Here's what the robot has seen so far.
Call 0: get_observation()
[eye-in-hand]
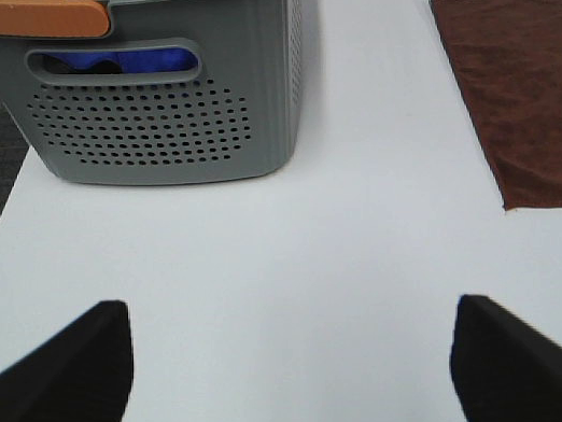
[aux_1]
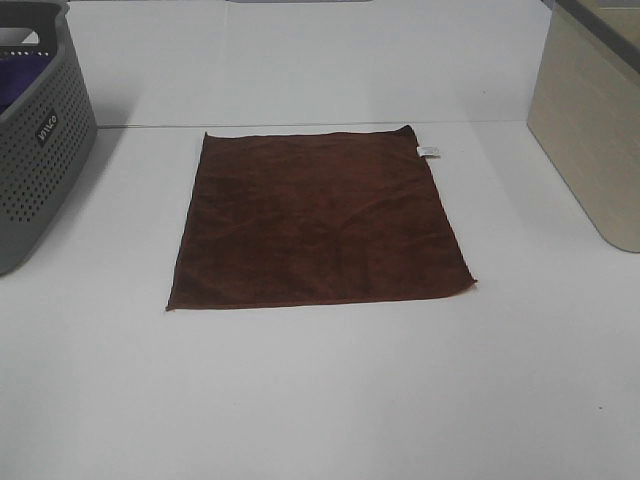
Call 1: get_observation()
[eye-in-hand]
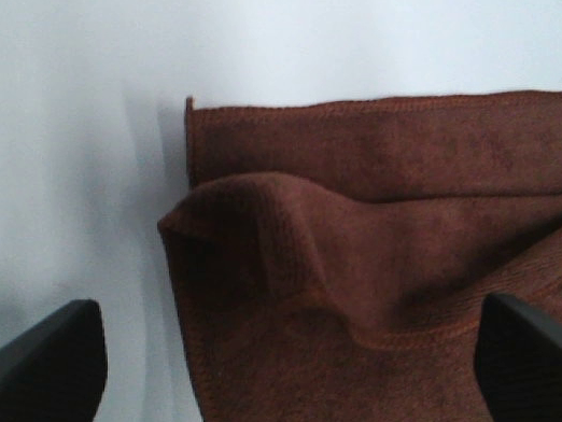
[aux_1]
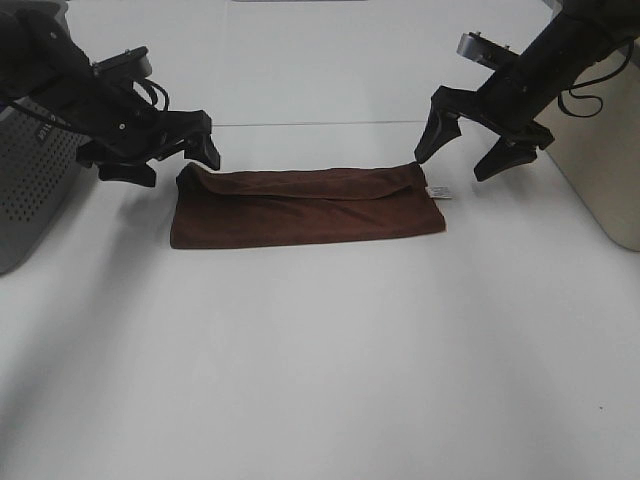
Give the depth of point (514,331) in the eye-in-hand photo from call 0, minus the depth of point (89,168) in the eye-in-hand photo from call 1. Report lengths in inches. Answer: -2.6 in.
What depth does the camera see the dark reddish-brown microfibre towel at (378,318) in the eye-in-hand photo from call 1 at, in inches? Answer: ~7.2 in.
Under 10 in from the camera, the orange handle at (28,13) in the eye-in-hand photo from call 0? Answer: No.
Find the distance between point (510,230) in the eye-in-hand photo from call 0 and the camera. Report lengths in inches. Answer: ~16.9 in.
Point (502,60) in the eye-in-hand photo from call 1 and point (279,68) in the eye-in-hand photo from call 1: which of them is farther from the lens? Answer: Point (502,60) in the eye-in-hand photo from call 1.
